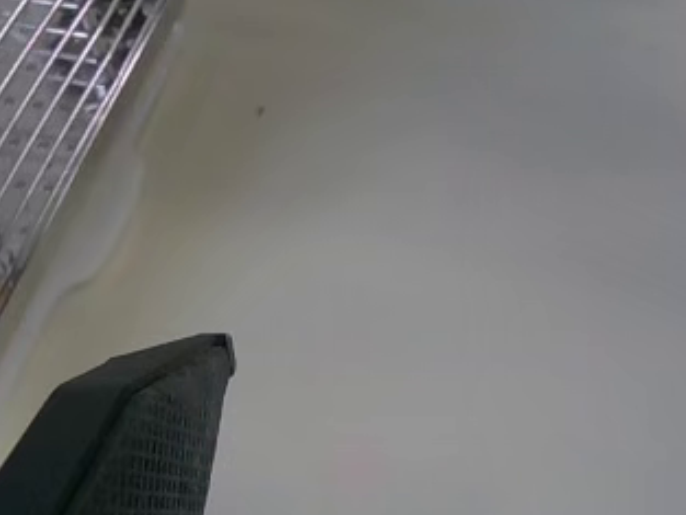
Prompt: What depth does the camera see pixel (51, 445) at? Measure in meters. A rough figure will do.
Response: 0.07 m

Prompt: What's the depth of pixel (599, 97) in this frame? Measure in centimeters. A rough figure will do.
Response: 32 cm

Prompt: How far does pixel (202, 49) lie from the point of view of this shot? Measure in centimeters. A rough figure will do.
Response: 35 cm

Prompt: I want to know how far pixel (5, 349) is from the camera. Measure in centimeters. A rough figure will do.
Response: 27 cm

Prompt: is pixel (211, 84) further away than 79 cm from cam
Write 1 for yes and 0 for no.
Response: 0

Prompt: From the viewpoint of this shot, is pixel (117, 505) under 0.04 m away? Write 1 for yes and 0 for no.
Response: 0

